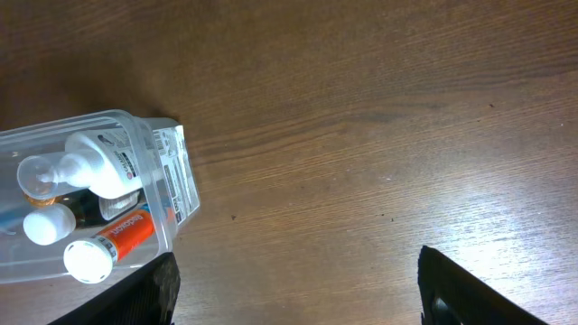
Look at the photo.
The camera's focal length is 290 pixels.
<question>Quick one: fingertip distance to the bottle @ [93, 166]? (in cm) Tell me briefly.</question>
<answer>My estimate: 19.8 centimetres.</answer>
<question>How far do the fingertips need to slide left or right to match up with the white cap @ [49, 225]? (in cm) Tell me briefly.</question>
<answer>19.0 centimetres left, roughly.</answer>
<question>Estimate the camera's range to the white cap @ [49, 225]. (in cm) Tell me briefly.</question>
<answer>Depth: 23.2 centimetres.</answer>
